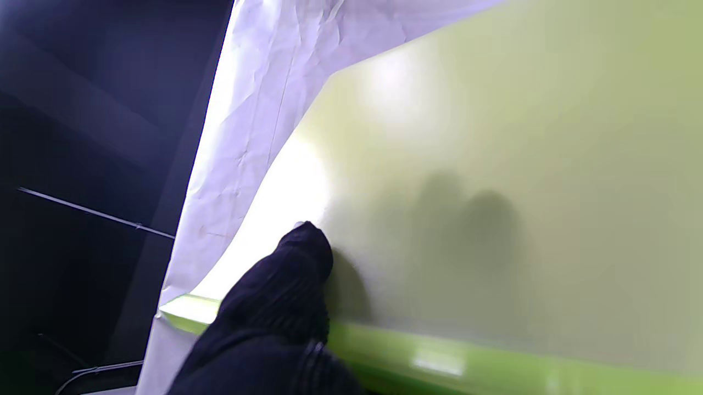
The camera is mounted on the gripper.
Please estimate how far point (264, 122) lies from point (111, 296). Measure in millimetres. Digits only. 2090
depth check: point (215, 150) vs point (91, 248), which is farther point (91, 248)
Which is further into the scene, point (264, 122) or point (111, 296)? point (111, 296)
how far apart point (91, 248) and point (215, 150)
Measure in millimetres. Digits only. 2060
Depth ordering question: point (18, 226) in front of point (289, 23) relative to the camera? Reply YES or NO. NO
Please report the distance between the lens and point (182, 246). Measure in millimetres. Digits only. 800
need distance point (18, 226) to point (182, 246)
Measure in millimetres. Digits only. 1911
